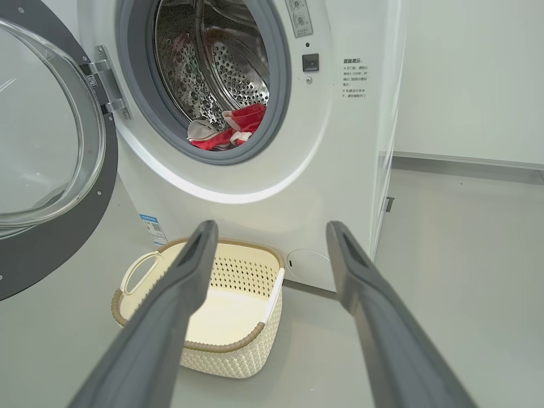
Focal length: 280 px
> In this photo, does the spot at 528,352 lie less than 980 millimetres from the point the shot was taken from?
Yes.
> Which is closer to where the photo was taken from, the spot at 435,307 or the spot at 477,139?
The spot at 435,307.
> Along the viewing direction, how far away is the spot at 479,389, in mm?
406 millimetres.
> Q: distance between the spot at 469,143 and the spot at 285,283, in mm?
700 millimetres.
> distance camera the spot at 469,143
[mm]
854 millimetres.
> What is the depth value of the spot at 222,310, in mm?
592 millimetres.
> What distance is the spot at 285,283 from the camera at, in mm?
647 millimetres.
